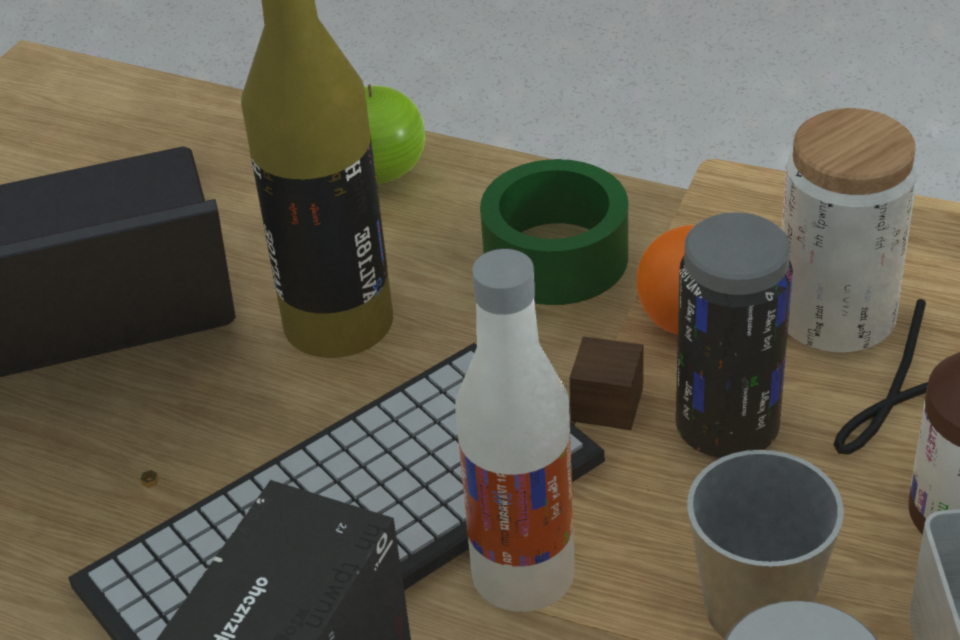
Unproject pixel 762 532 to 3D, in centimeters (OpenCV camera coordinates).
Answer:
(15.9, 12.0, 95.1)

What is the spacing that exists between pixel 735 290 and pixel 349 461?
26.1cm

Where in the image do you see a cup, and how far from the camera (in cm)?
(761, 526), 94.9 cm

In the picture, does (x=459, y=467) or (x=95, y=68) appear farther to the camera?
(x=95, y=68)

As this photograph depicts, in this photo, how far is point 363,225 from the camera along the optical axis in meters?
1.069

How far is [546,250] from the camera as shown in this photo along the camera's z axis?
3.681 feet

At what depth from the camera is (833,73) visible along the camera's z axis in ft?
7.968

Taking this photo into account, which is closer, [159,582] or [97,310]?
[159,582]

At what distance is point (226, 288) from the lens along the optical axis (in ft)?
3.594

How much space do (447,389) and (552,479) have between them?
19.5 cm

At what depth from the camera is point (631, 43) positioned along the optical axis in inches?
99.13

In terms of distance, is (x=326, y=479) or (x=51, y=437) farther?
(x=51, y=437)

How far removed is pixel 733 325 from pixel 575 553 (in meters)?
0.163

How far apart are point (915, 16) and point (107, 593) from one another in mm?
1887

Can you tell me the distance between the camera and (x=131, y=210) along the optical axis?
48.85 inches

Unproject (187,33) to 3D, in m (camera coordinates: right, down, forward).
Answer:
(-0.453, -0.444, 2.613)

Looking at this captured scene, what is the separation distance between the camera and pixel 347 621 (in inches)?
30.91

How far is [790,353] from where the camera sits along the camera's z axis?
110.2cm
